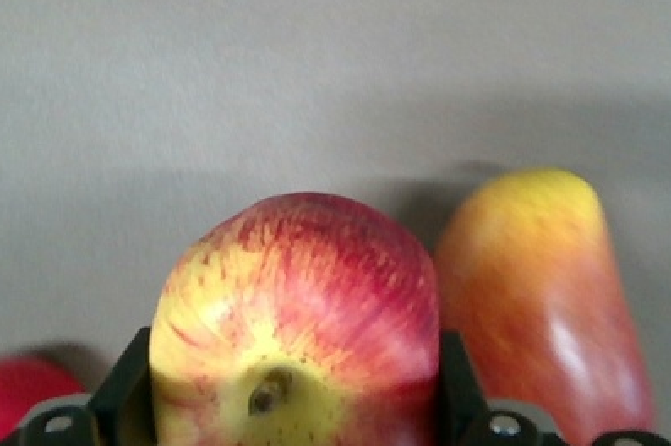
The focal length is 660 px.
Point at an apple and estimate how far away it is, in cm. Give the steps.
Position in the image: (294, 328)
Edge pixels: (151, 362), (436, 362)
Span in the image = 436 − 151 = 285 px
Actual span ≈ 5.9 cm
Distance = focal length × actual span / span in the image = 660 × 5.9 / 285 = 13.7 cm
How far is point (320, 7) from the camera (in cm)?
24.7
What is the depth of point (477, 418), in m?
0.117
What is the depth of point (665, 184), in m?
0.235
